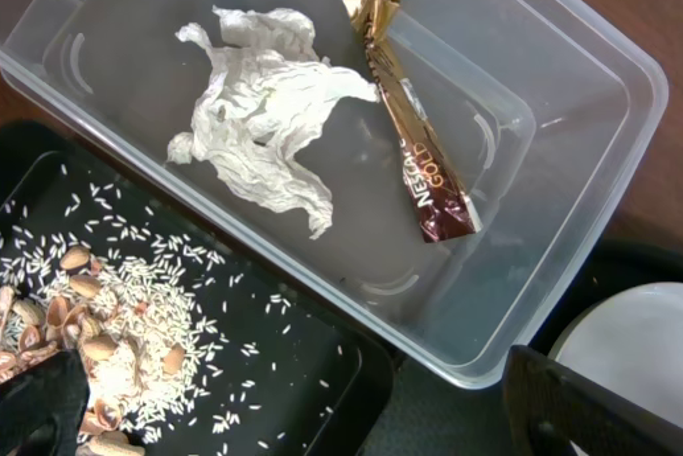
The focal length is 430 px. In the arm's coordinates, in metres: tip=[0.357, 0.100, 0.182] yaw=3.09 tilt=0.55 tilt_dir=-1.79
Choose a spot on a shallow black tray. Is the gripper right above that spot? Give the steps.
Shallow black tray: at (11, 176)
Where the gripper would land: (266, 296)
Offset right in the image ≈ -0.160 m
Offset up in the image ≈ 0.073 m
Image right, in the arm's axes = (cos(yaw), sin(yaw)) = (cos(3.09), sin(3.09)) = (-0.999, 0.052)
Image up, in the arm's axes = (-sin(yaw), cos(yaw)) = (-0.052, -0.999)
Move = offset right × image right + offset up × image up = -0.160 × (-0.999, 0.052) + 0.073 × (-0.052, -0.999) = (0.156, -0.081) m
Target = tip + move = (0.357, 0.100) + (0.156, -0.081) = (0.513, 0.019) m
Length of the move = √(0.156² + (-0.081)²) = 0.176 m
Lined up (within 0.02 m)? 0.176 ≥ 0.02, so no
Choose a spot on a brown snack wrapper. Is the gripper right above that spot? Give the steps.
Brown snack wrapper: at (448, 217)
Where the gripper would land: (266, 296)
Offset right in the image ≈ 0.112 m
Offset up in the image ≈ 0.052 m
Image right, in the arm's axes = (cos(yaw), sin(yaw)) = (cos(3.09), sin(3.09)) = (-0.999, 0.052)
Image up, in the arm's axes = (-sin(yaw), cos(yaw)) = (-0.052, -0.999)
Move = offset right × image right + offset up × image up = 0.112 × (-0.999, 0.052) + 0.052 × (-0.052, -0.999) = (-0.115, -0.046) m
Target = tip + move = (0.357, 0.100) + (-0.115, -0.046) = (0.242, 0.054) m
Length of the move = √((-0.115)² + (-0.046)²) = 0.124 m
Lined up (within 0.02 m)? 0.124 ≥ 0.02, so no
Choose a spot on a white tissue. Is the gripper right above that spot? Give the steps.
White tissue: at (275, 91)
Where the gripper would land: (266, 296)
Offset right in the image ≈ 0.001 m
Offset up in the image ≈ 0.118 m
Image right, in the arm's axes = (cos(yaw), sin(yaw)) = (cos(3.09), sin(3.09)) = (-0.999, 0.052)
Image up, in the arm's axes = (-sin(yaw), cos(yaw)) = (-0.052, -0.999)
Move = offset right × image right + offset up × image up = 0.001 × (-0.999, 0.052) + 0.118 × (-0.052, -0.999) = (-0.007, -0.118) m
Target = tip + move = (0.357, 0.100) + (-0.007, -0.118) = (0.350, -0.018) m
Length of the move = √((-0.007)² + (-0.118)²) = 0.118 m
Lined up (within 0.02 m)? 0.118 ≥ 0.02, so no
